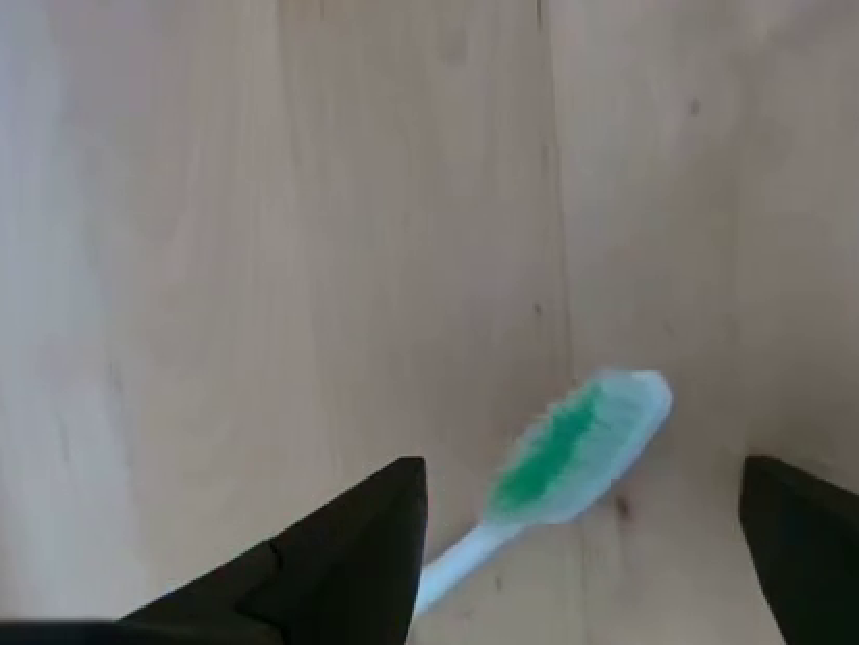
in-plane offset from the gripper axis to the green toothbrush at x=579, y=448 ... left: 0 millimetres, up: 5 millimetres
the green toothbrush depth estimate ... 109 millimetres
